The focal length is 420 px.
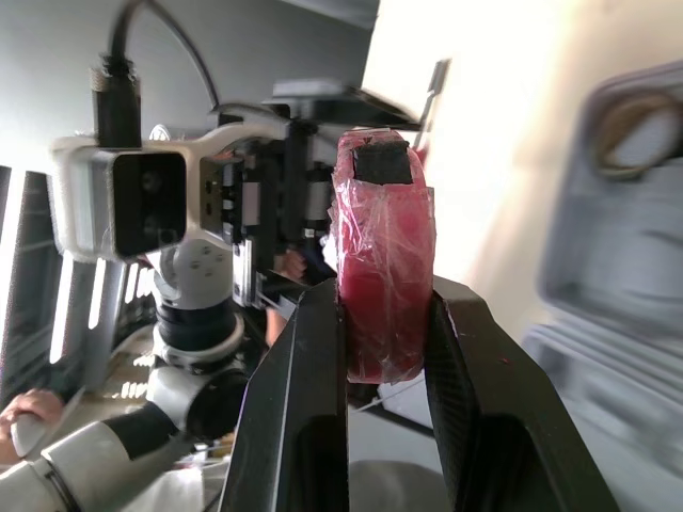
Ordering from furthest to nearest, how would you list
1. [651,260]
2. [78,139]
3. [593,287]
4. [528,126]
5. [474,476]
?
[528,126] → [593,287] → [651,260] → [78,139] → [474,476]

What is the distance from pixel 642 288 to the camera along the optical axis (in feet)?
0.618

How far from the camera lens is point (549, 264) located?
0.231 m

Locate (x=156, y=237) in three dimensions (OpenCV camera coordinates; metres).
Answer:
(-0.078, -0.008, 0.173)

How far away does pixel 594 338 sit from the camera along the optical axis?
194 millimetres

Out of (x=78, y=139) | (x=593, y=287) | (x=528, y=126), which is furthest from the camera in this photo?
(x=528, y=126)

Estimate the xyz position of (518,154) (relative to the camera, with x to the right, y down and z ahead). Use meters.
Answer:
(0.126, -0.074, 0.300)

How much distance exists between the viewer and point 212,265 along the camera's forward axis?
0.286 metres

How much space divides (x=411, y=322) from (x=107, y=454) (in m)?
0.315

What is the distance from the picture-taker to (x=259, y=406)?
0.197 feet

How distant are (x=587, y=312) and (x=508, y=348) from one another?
172mm

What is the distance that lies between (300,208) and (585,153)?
0.153m

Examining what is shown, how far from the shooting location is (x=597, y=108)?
21.6 cm

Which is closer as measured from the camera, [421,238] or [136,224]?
[421,238]

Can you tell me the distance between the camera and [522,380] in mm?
62

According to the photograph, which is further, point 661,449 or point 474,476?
point 661,449

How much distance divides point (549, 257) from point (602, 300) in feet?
0.115

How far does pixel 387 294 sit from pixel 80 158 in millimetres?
137

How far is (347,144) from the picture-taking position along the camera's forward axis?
9.8 centimetres

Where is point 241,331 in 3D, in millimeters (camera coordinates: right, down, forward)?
(-82, 60, 338)

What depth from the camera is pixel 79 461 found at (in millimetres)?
290

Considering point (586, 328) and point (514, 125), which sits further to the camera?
point (514, 125)

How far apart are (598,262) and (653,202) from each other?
0.130ft
